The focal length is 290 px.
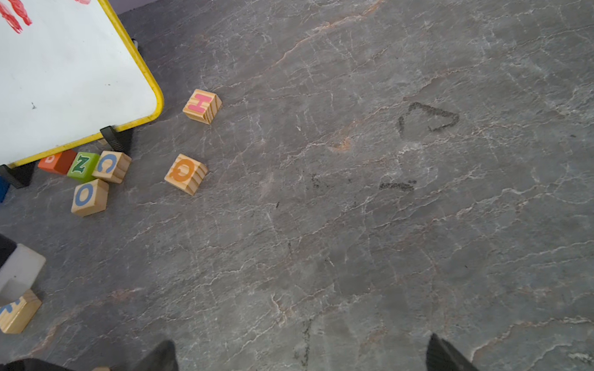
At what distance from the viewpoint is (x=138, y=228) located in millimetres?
289

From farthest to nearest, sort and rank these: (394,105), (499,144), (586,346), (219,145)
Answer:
1. (219,145)
2. (394,105)
3. (499,144)
4. (586,346)

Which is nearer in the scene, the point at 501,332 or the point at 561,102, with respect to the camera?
the point at 501,332

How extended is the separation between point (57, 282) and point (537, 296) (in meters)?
0.41

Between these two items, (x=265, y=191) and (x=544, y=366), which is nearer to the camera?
(x=544, y=366)

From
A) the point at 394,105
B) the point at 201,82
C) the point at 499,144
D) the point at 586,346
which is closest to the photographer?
the point at 586,346

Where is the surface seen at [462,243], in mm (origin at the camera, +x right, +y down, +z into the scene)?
(119, 40, 207)

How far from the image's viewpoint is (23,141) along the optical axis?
0.33 m

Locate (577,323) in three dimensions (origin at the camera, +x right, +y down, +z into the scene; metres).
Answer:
(0.171, 0.079, 0.172)

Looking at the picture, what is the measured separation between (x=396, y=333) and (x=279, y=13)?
34.9 centimetres

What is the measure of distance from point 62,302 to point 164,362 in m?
0.27

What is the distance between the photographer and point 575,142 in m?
0.21

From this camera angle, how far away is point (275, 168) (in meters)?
0.28

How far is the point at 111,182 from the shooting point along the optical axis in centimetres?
32.3

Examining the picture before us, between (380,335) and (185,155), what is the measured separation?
0.25 metres

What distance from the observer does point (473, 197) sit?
0.713 feet

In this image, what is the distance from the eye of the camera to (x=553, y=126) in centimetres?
22.2

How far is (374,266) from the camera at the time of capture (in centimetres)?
21.6

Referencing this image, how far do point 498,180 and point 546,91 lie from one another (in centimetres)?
8.6

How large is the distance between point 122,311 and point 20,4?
0.861 feet

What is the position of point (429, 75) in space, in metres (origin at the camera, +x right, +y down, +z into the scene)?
(0.123, -0.096, 0.271)

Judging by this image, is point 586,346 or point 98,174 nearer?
point 586,346

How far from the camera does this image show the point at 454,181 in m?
0.23
